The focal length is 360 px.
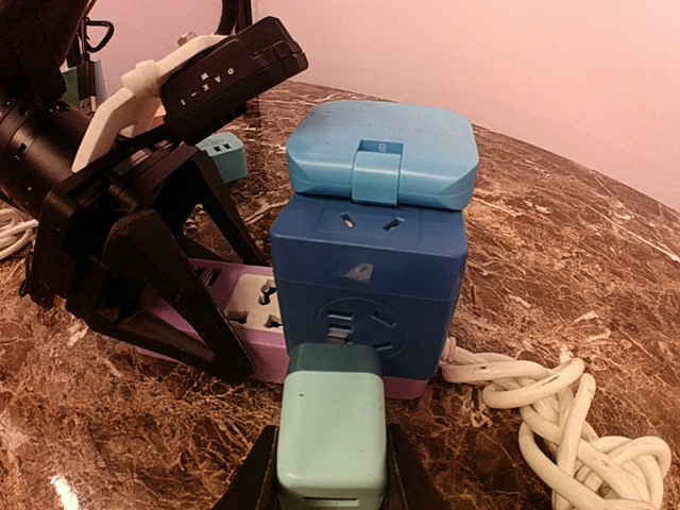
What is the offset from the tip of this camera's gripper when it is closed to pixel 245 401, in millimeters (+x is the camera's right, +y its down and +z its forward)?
(-40, 16, 65)

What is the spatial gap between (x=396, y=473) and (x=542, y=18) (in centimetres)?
51.2

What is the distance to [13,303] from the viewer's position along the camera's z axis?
0.200 metres

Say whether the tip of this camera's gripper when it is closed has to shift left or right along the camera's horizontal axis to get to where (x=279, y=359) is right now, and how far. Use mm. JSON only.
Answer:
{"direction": "left", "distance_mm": 22}

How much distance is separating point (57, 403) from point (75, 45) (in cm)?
23.9

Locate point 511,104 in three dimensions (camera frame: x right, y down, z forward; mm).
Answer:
(252, -210, 434)

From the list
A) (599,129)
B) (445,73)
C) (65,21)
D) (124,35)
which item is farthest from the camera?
(124,35)

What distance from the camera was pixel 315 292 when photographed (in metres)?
0.116

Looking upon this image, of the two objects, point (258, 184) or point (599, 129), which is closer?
point (258, 184)

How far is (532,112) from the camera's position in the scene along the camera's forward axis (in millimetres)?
417

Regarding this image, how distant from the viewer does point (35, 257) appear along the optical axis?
111mm

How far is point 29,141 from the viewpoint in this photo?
0.114 metres

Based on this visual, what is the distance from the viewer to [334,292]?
114 millimetres

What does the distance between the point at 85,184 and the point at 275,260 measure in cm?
7.9

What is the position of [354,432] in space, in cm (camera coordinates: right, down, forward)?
(0.6, 4.1, 7.7)

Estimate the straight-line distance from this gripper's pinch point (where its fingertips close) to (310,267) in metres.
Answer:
0.052

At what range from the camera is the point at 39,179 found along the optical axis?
11.9 cm

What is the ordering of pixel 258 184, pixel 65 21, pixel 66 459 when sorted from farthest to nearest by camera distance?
pixel 258 184 → pixel 66 459 → pixel 65 21

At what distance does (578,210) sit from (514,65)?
0.242 m

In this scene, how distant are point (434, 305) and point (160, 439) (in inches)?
5.24

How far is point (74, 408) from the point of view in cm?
14.6

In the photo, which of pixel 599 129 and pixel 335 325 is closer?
pixel 335 325

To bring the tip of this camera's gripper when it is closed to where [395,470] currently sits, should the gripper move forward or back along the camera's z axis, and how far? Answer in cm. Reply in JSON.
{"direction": "back", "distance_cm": 2.4}

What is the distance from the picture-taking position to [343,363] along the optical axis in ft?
0.312

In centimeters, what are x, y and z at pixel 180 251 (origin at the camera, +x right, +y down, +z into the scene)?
(-5.7, -0.2, 13.2)

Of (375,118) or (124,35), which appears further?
(124,35)

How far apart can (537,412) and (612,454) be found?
39 mm
